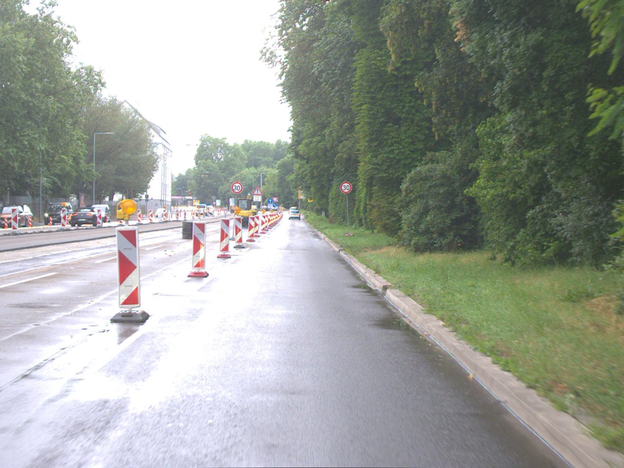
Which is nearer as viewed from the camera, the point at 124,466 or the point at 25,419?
the point at 124,466

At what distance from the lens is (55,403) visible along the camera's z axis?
414 inches

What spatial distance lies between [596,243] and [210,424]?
50.1 ft

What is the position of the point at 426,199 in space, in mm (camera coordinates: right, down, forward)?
(3420, -1034, 39843)

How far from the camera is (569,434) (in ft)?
28.5

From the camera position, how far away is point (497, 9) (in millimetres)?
23367

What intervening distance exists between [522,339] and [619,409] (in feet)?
15.2

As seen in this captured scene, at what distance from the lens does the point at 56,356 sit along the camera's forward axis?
1385 cm

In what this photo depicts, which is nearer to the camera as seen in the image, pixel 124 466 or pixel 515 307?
pixel 124 466

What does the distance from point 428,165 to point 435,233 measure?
530cm

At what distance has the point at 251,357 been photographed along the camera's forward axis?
13944mm

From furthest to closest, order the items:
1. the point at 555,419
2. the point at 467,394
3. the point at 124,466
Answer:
the point at 467,394, the point at 555,419, the point at 124,466

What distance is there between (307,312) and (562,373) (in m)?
9.56

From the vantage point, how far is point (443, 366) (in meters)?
13.3

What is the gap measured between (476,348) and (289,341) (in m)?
2.61

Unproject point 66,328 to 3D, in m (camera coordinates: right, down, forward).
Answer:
(-3.14, 1.20, 17.01)

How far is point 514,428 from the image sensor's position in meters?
9.63

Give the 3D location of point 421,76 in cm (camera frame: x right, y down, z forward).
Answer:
(365, -522, 4445)

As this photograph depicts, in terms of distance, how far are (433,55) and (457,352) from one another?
30.5m

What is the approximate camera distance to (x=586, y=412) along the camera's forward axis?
9.26 meters

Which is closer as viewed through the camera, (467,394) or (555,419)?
(555,419)

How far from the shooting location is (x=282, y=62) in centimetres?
6585

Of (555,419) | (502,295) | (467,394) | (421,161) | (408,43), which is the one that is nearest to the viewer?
(555,419)
